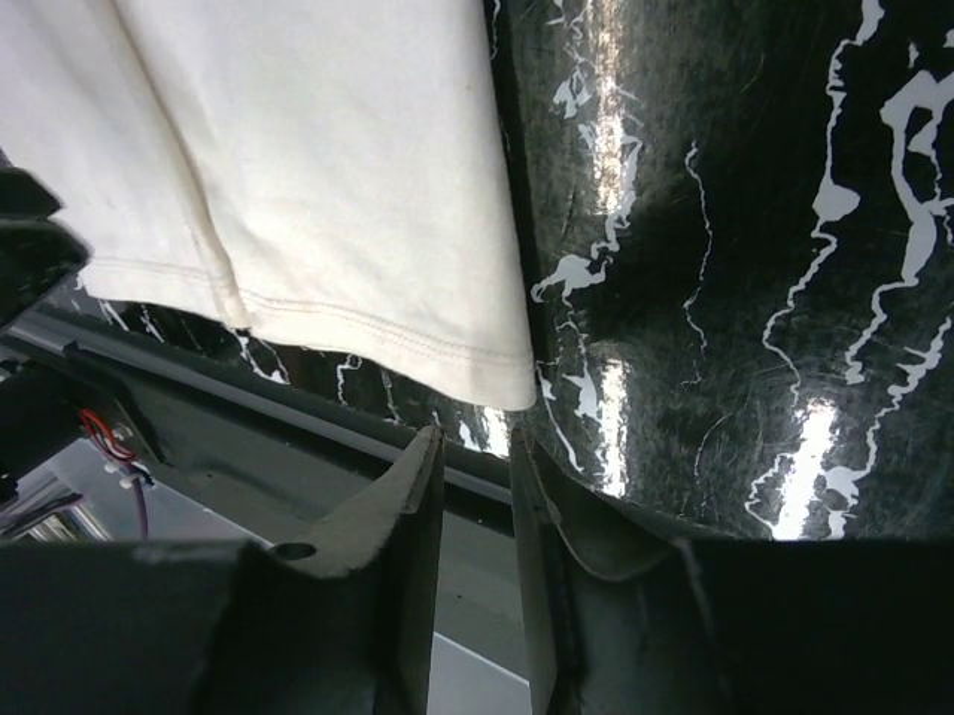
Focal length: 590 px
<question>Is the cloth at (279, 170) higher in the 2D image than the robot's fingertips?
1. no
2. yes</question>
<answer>2</answer>
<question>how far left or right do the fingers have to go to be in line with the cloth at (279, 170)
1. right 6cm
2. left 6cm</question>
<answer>2</answer>
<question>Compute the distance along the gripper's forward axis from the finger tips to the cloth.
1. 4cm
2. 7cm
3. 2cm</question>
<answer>2</answer>
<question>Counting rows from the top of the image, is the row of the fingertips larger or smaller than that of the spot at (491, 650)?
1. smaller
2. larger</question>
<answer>1</answer>
